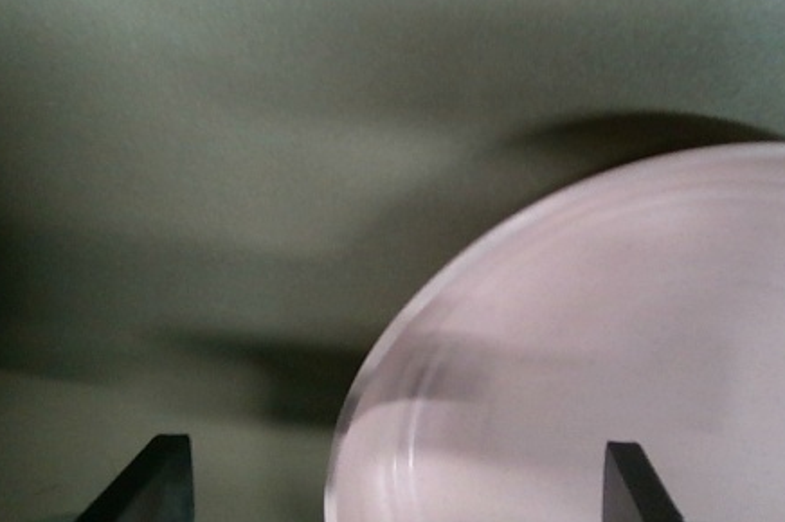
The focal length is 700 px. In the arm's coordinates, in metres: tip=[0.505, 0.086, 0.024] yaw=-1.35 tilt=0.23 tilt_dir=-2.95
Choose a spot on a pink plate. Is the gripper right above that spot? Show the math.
Pink plate: at (728, 386)
Going straight down, the gripper lands at: (404, 427)
Offset right in the picture ≈ 0.087 m
Offset up in the picture ≈ 0.006 m
Picture right, in the arm's axes = (cos(yaw), sin(yaw)) = (cos(-1.35), sin(-1.35)) = (0.219, -0.976)
Picture up, in the arm's axes = (-sin(yaw), cos(yaw)) = (0.976, 0.219)
Move = offset right · picture right + offset up · picture up = 0.087 · (0.219, -0.976) + 0.006 · (0.976, 0.219) = (0.025, -0.084) m
Goal = tip + move = (0.505, 0.086) + (0.025, -0.084) = (0.530, 0.002) m
Length of the move = √(0.025² + (-0.084)²) = 0.088 m
Lined up (within 0.02 m)? 0.088 ≥ 0.02, so no
